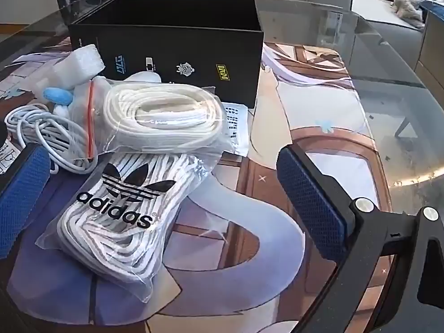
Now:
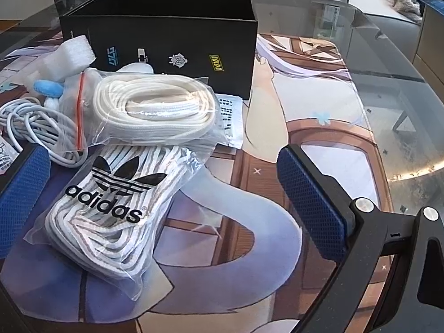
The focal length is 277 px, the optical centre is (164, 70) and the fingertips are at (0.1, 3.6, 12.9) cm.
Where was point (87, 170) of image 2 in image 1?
[98, 176]
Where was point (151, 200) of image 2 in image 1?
[161, 207]
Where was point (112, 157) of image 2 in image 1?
[121, 164]
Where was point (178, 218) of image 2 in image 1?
[186, 224]
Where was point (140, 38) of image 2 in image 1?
[148, 47]
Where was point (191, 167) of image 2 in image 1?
[199, 175]
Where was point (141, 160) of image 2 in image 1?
[150, 167]
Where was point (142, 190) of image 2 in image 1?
[151, 197]
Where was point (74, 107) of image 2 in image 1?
[84, 115]
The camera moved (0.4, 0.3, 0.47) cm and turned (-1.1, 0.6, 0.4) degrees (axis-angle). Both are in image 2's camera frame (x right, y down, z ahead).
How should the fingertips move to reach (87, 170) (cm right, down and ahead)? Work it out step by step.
In image 1: (98, 176)
Lens distortion: too large to triangulate
Depth ≈ 15.1 cm
Right of the camera ≈ -4.5 cm
Down from the camera ≈ 5.9 cm
From the fingertips = (right, down, depth) − fingertips = (-4.5, 5.9, 15.1) − (0.1, 3.6, 12.9) = (-4.6, 2.3, 2.2) cm
Between the fingers? no
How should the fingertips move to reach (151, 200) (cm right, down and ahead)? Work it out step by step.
In image 1: (161, 207)
Lens distortion: too large to triangulate
Depth ≈ 13.0 cm
Right of the camera ≈ -0.6 cm
Down from the camera ≈ 6.7 cm
From the fingertips = (right, down, depth) − fingertips = (-0.6, 6.7, 13.0) − (0.1, 3.6, 12.9) = (-0.7, 3.1, 0.1) cm
Between the fingers? no
